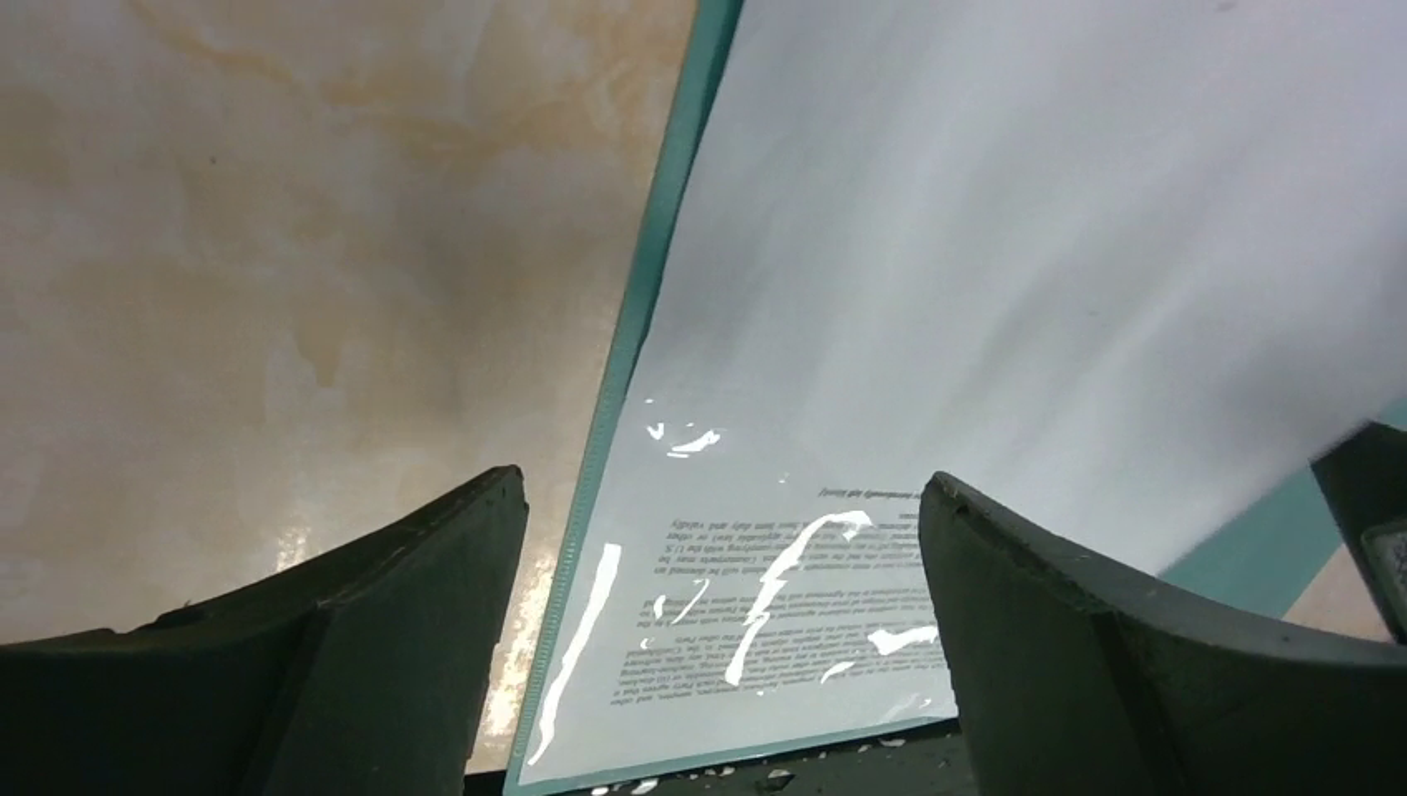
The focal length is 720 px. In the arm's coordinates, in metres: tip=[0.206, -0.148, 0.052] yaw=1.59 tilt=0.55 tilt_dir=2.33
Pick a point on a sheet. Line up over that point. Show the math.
Sheet: at (1037, 281)
Spot straight below the gripper: (650, 403)
Offset right in the picture ≈ 0.120 m
Offset up in the picture ≈ 0.018 m
Picture right, in the arm's axes = (cos(yaw), sin(yaw)) = (cos(1.59), sin(1.59)) = (-0.019, 1.000)
Picture up, in the arm's axes = (-sin(yaw), cos(yaw)) = (-1.000, -0.019)
Move = offset right · picture right + offset up · picture up = 0.120 · (-0.019, 1.000) + 0.018 · (-1.000, -0.019) = (-0.020, 0.120) m
Goal = tip + move = (0.206, -0.148) + (-0.020, 0.120) = (0.186, -0.028) m
Length of the move = √((-0.020)² + 0.120²) = 0.122 m
Lined up to begin with (within 0.02 m)? 0.122 ≥ 0.02, so no
